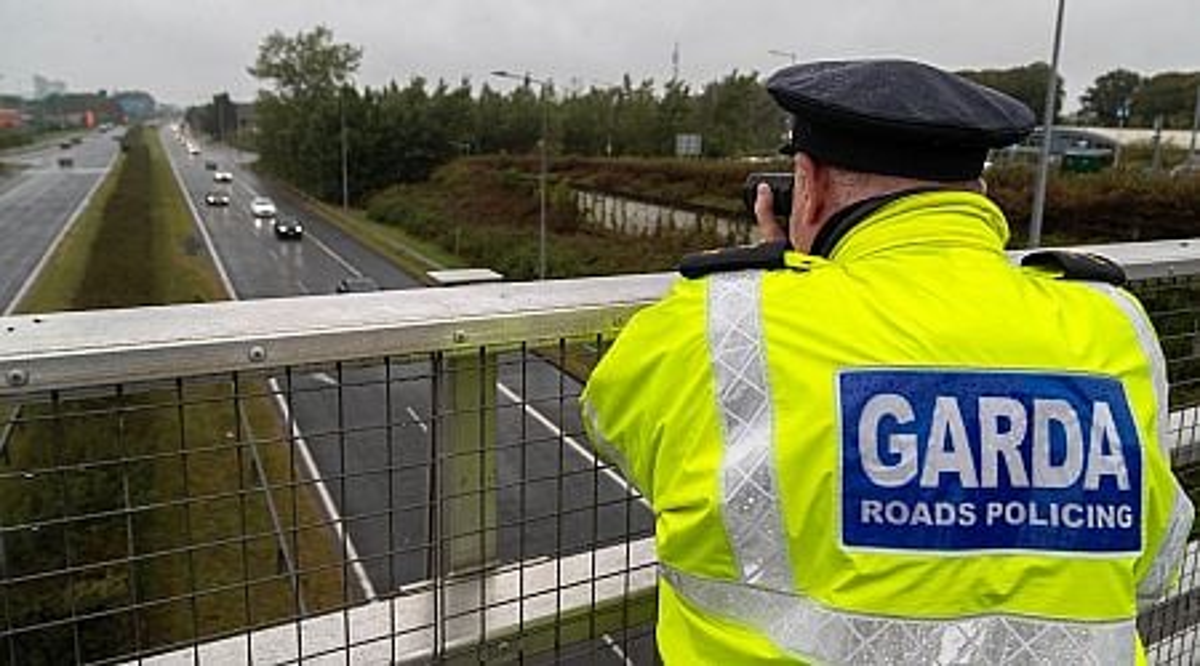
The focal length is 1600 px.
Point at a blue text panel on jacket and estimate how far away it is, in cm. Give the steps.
Position in the image: (988, 462)
Edge pixels: (841, 451), (1140, 472)
Span in the image = √((1140 - 841)² + (472 - 451)²) = 300 px
Real span ≈ 32.0 cm
Distance from the camera = focal length × real span / span in the image = 1600 × 32.0 / 300 = 170.7 cm
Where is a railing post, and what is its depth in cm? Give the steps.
Position in the image: (468, 446)
Edge pixels: (465, 270), (468, 571)
Span in the image = √((468 - 465)² + (571 - 270)²) = 301 px
Real span ≈ 42.9 cm
Distance from the camera = focal length × real span / span in the image = 1600 × 42.9 / 301 = 228.0 cm
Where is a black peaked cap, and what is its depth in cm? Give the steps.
Position in the image: (897, 118)
Edge pixels: (777, 102), (1025, 134)
Span in the image = √((1025 - 777)² + (134 - 102)²) = 250 px
Real span ≈ 28.3 cm
Distance from the camera = focal length × real span / span in the image = 1600 × 28.3 / 250 = 181.1 cm
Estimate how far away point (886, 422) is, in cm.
168.9
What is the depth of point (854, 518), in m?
1.68
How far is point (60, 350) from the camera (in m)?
1.88
